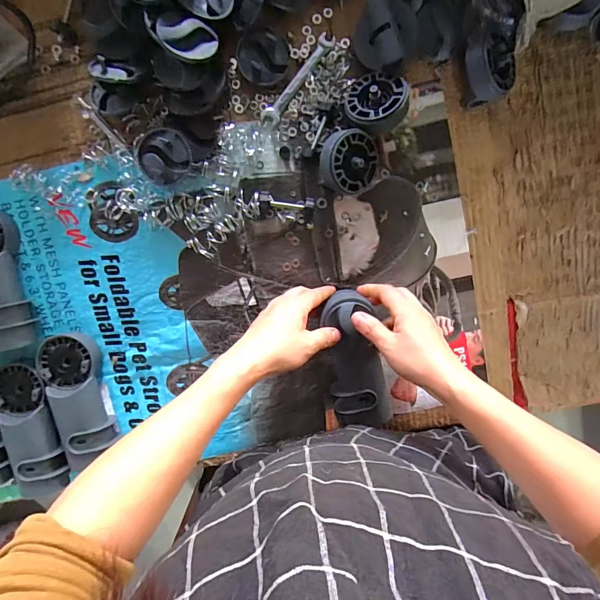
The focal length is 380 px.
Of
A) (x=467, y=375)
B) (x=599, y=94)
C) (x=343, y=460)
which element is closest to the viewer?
(x=343, y=460)

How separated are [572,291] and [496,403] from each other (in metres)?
0.240

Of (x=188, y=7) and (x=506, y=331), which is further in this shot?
(x=506, y=331)

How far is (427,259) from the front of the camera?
1.486ft

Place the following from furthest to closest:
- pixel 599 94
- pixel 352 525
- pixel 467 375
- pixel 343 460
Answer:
pixel 599 94, pixel 467 375, pixel 343 460, pixel 352 525

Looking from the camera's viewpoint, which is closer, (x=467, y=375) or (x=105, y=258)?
(x=467, y=375)

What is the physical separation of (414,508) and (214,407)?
17.0 cm

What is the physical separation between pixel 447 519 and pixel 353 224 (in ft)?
1.066

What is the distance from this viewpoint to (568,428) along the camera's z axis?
1252mm

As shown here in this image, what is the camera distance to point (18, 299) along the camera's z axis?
443 mm

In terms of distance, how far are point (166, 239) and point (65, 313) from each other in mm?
156

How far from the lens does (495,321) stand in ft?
1.539

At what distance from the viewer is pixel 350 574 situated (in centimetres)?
13.7

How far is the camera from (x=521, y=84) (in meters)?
0.428

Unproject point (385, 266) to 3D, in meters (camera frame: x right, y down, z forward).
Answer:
(0.104, -0.041, 0.458)

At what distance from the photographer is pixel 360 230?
0.448 metres

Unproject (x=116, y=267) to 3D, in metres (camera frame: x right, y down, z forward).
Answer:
(-0.219, -0.039, 0.451)

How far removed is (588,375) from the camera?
1.593ft

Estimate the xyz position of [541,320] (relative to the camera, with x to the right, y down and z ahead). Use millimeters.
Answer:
(299, 26, 468)

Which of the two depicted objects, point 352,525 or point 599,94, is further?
point 599,94

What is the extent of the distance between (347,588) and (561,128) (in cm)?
51.3

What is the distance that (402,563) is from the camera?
0.163 meters

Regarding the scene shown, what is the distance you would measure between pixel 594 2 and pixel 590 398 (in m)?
0.447
